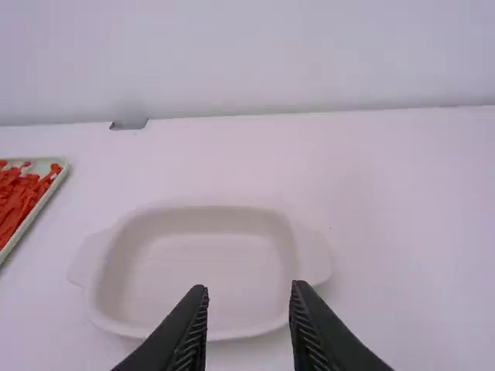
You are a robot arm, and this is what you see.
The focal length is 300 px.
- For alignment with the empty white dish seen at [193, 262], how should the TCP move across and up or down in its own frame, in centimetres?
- left: 5.9 cm; down: 13.7 cm
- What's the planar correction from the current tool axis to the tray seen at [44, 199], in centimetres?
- left: 26.7 cm; down: 10.9 cm
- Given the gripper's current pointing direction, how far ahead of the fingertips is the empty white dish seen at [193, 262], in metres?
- 0.184 m
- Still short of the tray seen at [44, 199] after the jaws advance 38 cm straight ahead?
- nope
